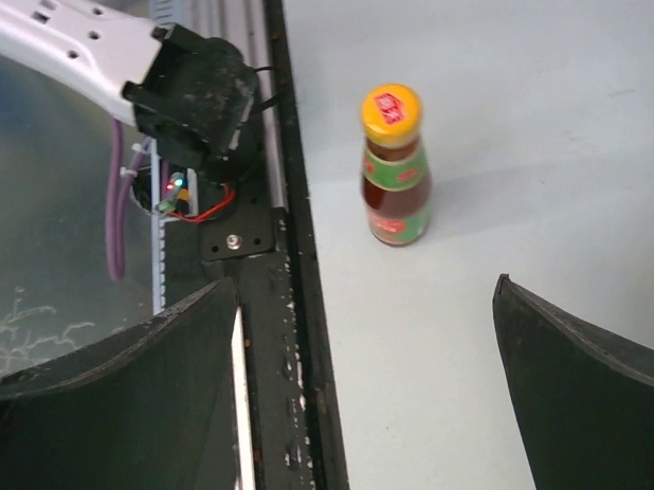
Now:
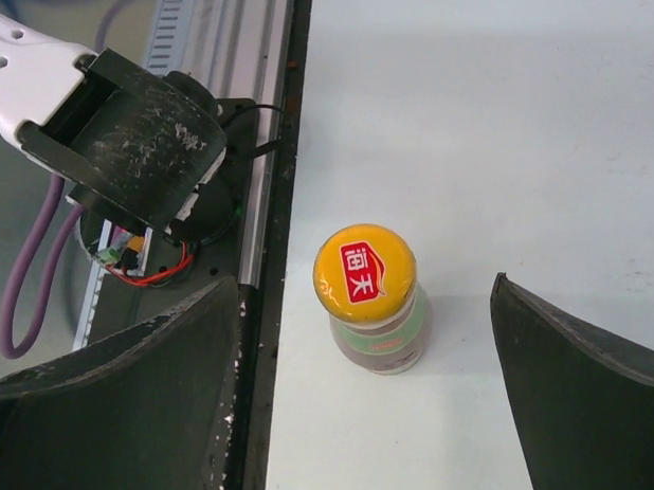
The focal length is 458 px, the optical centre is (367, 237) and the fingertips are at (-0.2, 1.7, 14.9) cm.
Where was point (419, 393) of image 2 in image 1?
[433, 259]
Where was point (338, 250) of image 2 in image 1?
[376, 101]
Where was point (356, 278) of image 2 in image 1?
[387, 112]
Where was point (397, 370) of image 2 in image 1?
[412, 240]
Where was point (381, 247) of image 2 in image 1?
[399, 94]
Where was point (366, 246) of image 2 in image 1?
[390, 95]
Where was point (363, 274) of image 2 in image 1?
[392, 109]
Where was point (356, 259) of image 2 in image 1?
[388, 104]
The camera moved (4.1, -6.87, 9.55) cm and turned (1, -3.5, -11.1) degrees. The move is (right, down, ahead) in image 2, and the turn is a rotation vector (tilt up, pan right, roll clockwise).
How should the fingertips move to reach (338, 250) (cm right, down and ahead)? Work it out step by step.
Same point in image 1: (376, 101)
Lens distortion: small
With the camera's turn undone = (376, 101) rotated by (-1, 3.5, 11.1) degrees = (429, 116)
Shift in y = 116 − 250 = -134 px
Pixels from centre = 116 − 237 = -121 px
Depth = (focal length × move down − pixels from centre × move ahead) / shift = (458 × (-6.87) − (-121) × 9.55) / (-134) = (-3146.46 − (-1155.55)) / (-134) = -1990.91 / (-134) = 14.9 cm
Right of the camera = (x − centre x) × depth / focal length = (338 − 367) × 14.9 / 458 = -0.9 cm
Down from the camera = (y − centre y) × depth / focal length = (250 − 237) × 14.9 / 458 = 0.4 cm
Offset = (right, down, depth) − fingertips = (-0.9, 0.4, 14.9) − (-0.2, 1.7, 14.9) = (-0.7, -1.3, 0.0) cm
If I closed now, would that point be between the fingertips? maybe
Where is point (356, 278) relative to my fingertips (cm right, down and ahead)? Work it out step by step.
Same point in image 1: (387, 112)
Lens distortion: small
With the camera's turn undone = (387, 112) rotated by (-1, 3.5, 11.1) degrees = (438, 129)
Shift in y = 129 − 278 = -149 px
Pixels from centre = 129 − 237 = -108 px
Depth = (focal length × move down − pixels from centre × move ahead) / shift = (458 × (-6.87) − (-108) × 9.55) / (-149) = (-3146.46 − (-1031.4)) / (-149) = -2115.06 / (-149) = 14.2 cm
Right of the camera = (x − centre x) × depth / focal length = (356 − 367) × 14.2 / 458 = -0.3 cm
Down from the camera = (y − centre y) × depth / focal length = (278 − 237) × 14.2 / 458 = 1.3 cm
Offset = (right, down, depth) − fingertips = (-0.3, 1.3, 14.2) − (-0.2, 1.7, 14.9) = (-0.1, -0.4, -0.7) cm
If I closed now, would that point be between the fingertips? yes
